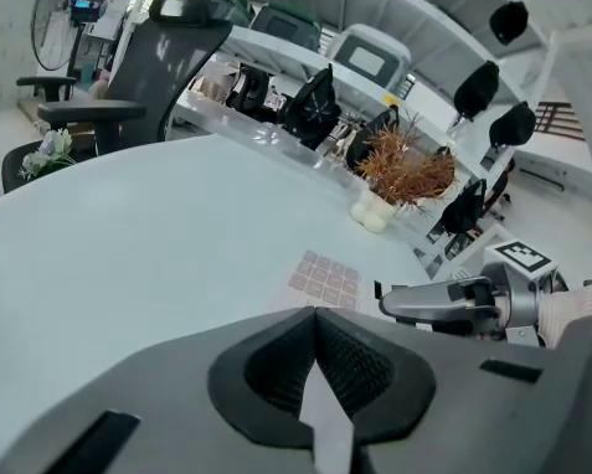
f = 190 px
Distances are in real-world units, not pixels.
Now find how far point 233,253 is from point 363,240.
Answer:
Around 26.3 cm.
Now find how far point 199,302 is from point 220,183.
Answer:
Around 21.4 cm.
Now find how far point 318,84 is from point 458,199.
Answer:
Around 70.8 cm.
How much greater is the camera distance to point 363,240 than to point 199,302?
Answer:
Around 22.3 cm.
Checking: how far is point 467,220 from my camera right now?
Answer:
Around 60.6 cm.
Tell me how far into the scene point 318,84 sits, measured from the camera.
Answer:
Around 48.1 cm.
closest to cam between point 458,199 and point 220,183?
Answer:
Point 220,183.
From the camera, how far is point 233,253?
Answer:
Around 19.8 cm.
